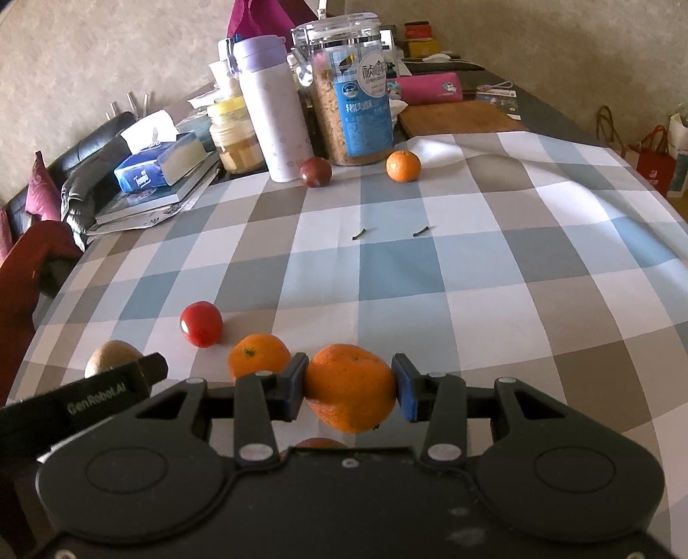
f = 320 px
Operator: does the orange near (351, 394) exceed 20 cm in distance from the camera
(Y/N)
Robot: N
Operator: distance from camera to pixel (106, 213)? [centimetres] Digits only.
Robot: 46.6
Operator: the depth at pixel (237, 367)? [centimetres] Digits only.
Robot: 18.1
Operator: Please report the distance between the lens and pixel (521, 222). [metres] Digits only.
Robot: 0.270
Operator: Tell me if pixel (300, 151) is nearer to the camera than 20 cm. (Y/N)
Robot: N
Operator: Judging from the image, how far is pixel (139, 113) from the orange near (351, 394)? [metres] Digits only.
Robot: 1.960
